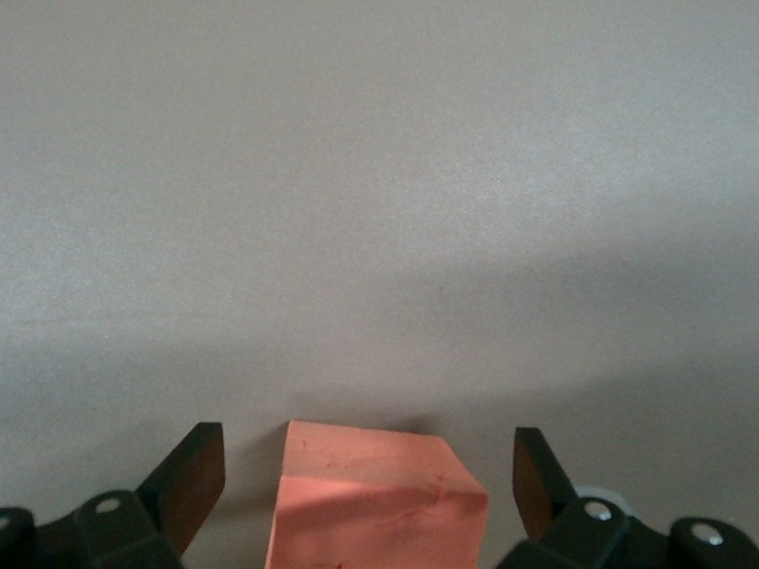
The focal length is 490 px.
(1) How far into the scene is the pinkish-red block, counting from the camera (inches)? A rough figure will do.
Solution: 5 inches
